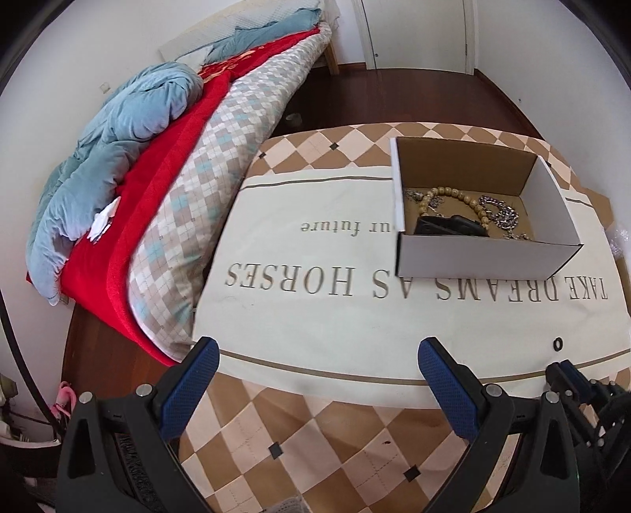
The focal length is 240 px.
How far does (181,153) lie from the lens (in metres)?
0.383

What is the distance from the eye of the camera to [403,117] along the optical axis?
3.426 feet

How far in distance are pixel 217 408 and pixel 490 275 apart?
0.963ft

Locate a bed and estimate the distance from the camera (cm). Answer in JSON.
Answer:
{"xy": [189, 166], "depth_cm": 38.0}

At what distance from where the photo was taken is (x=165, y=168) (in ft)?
1.178

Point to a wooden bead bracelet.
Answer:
[455,194]

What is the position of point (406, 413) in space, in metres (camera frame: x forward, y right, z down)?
(0.162, 0.072, 0.118)

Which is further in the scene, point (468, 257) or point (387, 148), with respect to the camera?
point (387, 148)

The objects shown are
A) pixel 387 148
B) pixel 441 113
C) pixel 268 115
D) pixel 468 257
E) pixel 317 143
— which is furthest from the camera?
pixel 441 113

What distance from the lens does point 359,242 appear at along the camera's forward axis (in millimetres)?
244

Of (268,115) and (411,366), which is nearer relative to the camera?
(411,366)

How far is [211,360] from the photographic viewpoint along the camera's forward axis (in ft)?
0.325

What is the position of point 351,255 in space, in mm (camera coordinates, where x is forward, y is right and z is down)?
(240, 34, -12)

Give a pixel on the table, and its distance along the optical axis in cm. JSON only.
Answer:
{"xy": [316, 454], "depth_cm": 16.1}

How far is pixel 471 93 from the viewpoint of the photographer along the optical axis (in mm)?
1079

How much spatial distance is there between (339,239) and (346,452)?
205 millimetres

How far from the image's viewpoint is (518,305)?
0.560 ft

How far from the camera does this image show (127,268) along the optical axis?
27.6 centimetres

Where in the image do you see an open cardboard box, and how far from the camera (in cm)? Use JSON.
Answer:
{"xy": [489, 253], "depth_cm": 15.4}

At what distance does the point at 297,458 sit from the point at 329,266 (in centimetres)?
18.7
